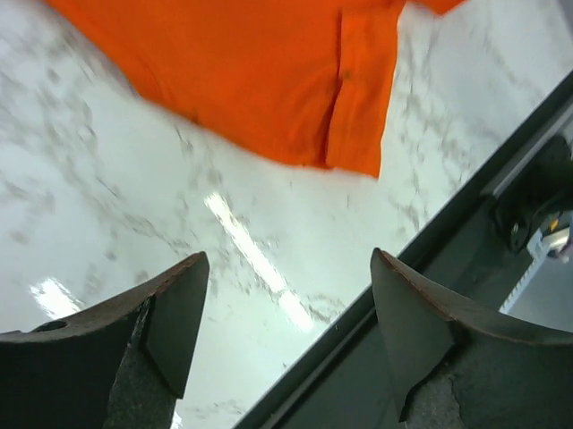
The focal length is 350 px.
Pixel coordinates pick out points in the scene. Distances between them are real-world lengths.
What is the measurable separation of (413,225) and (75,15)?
339mm

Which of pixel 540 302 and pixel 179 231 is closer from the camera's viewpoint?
pixel 179 231

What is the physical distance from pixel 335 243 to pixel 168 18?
0.755ft

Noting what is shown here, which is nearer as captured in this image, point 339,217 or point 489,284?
point 339,217

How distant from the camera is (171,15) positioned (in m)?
0.267

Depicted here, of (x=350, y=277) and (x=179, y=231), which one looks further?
(x=350, y=277)

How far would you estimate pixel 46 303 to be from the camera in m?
0.226

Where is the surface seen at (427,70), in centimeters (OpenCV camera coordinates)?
(15.3, -16.4, 39.1)

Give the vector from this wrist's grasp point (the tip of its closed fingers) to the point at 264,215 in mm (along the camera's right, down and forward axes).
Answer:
(-21, -19, 147)

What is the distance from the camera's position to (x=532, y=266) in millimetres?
449

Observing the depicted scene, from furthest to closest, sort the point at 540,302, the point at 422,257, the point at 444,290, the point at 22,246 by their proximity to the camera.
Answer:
the point at 540,302
the point at 422,257
the point at 22,246
the point at 444,290

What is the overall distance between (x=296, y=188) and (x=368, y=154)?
0.073 meters

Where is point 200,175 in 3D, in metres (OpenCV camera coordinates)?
(-0.071, -0.032, 0.274)

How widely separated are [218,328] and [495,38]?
484mm

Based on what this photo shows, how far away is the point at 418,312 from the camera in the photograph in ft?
0.309

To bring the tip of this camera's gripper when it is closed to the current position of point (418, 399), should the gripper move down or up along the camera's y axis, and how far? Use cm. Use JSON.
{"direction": "down", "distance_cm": 3.2}

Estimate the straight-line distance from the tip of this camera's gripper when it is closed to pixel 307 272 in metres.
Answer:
0.166

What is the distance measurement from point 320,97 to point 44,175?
0.742ft

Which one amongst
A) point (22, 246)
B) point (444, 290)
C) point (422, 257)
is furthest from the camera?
point (422, 257)

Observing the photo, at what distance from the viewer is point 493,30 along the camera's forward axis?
448mm

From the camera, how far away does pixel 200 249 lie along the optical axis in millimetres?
271

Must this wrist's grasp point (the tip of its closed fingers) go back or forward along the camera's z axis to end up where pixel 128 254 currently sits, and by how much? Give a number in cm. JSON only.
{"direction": "forward", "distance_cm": 10.0}

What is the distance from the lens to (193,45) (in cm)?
27.3

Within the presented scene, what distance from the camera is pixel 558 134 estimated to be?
1.618ft

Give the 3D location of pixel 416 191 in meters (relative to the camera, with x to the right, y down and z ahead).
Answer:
(0.134, -0.026, 0.374)

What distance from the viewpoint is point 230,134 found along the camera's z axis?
0.267m

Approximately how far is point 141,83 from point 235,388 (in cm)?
24.5
